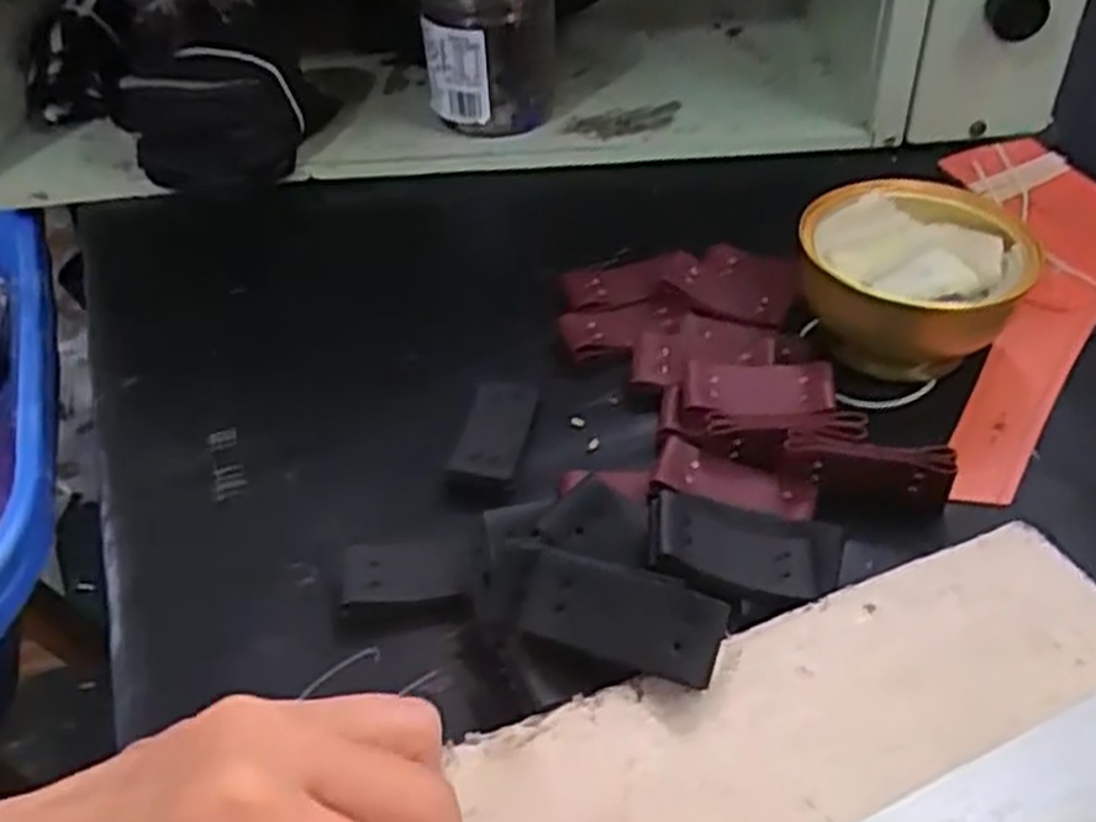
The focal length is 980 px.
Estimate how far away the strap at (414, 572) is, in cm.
36.5
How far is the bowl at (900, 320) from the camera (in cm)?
44.1
